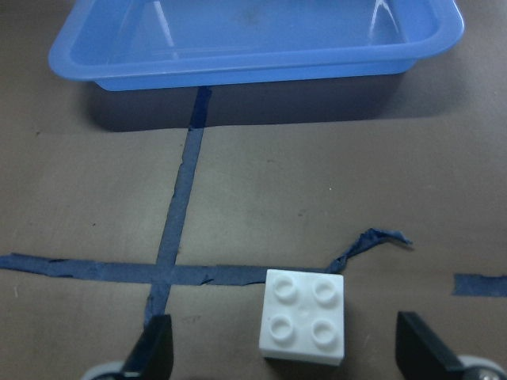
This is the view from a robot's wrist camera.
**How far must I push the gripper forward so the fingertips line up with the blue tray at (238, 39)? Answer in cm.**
14 cm.

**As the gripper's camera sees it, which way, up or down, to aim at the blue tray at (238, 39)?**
Up.

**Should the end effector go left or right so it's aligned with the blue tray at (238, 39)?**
Left.

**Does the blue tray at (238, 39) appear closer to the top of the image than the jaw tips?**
Yes.

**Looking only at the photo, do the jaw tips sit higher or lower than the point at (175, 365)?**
Higher.

